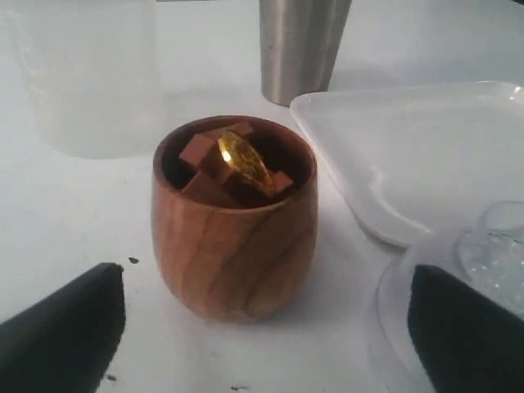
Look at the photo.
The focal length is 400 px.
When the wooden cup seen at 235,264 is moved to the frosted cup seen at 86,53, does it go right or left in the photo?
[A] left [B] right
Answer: A
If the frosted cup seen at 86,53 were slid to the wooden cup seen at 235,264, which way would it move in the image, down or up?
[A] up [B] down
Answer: B
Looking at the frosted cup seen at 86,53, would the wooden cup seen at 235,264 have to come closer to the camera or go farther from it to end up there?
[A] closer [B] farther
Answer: B
